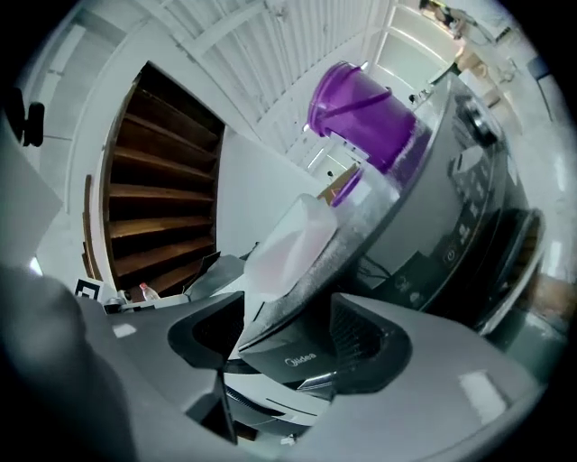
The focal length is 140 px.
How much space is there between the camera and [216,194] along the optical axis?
160.9 centimetres

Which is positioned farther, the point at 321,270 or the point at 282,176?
the point at 282,176

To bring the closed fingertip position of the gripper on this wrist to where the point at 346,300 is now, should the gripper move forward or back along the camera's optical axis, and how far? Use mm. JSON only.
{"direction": "back", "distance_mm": 35}

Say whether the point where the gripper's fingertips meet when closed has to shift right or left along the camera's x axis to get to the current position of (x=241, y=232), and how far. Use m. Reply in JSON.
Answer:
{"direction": "left", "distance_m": 0.557}

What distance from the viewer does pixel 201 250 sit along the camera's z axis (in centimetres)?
147.0

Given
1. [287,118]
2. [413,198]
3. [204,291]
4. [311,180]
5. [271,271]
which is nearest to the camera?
[413,198]

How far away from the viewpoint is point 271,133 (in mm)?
2598

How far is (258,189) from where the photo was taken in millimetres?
1582

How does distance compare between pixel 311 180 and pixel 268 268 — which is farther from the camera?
pixel 311 180

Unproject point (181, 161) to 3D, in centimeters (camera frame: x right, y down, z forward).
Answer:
(-109.9, -67.9, 113.3)

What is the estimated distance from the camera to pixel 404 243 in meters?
0.092

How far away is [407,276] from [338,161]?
610.5 centimetres

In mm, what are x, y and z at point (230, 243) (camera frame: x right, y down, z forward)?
(-717, 200, 1637)

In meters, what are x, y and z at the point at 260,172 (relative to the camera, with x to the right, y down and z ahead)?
(-0.332, -0.662, 1.580)

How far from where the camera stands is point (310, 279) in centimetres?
12.1

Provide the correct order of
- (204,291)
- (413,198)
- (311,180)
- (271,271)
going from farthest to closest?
(311,180) → (204,291) → (271,271) → (413,198)

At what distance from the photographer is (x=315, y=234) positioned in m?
0.191

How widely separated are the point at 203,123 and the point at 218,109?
28.7 centimetres

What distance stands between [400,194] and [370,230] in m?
0.059

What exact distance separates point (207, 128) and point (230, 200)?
3.277 ft

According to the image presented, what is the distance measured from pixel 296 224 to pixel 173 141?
4.866 ft

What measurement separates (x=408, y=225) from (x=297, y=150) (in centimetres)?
453.0

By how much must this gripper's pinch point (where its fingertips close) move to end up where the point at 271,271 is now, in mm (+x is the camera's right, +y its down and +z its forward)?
(-15, 7, 76)

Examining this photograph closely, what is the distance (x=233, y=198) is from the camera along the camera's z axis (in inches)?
63.00

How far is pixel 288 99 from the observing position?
2.046m

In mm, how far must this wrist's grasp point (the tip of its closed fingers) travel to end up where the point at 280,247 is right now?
84

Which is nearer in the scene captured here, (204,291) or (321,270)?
(321,270)
